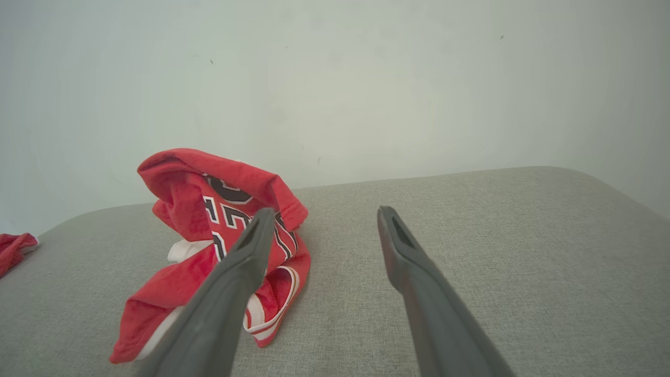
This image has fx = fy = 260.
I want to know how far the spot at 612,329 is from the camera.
Roughly 17.8 cm.

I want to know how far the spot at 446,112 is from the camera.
Roughly 54.2 cm.

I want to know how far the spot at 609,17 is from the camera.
Roughly 42.5 cm.

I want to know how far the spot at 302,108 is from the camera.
Roughly 57.0 cm.

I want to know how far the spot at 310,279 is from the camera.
Roughly 26.6 cm.

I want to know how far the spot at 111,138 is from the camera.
Roughly 64.9 cm.

